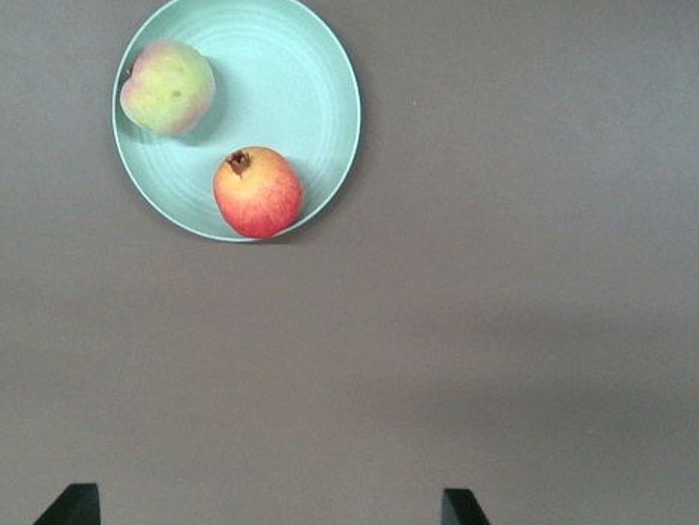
Query: So how far away from us is the mint green round plate @ x=294, y=74 in this picture?
Result: about 544 millimeters
Query: Farther one, the spot at x=539, y=186 or the red apple-like fruit @ x=260, y=191?
Result: the spot at x=539, y=186
Query: Is the spot at x=393, y=459 at a shallower depth than the spot at x=185, y=50?
Result: no
